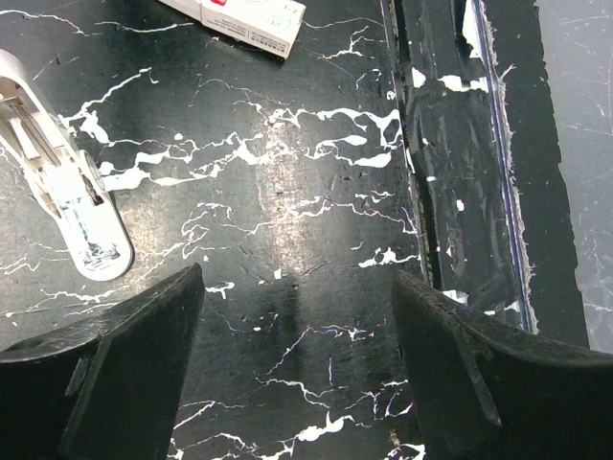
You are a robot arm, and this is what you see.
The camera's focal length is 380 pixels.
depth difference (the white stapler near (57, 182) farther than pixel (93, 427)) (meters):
0.11
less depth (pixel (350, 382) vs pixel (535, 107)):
pixel (350, 382)
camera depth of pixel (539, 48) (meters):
0.29
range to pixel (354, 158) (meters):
0.24
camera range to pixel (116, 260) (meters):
0.20
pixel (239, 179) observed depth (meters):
0.22
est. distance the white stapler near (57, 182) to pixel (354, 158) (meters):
0.17
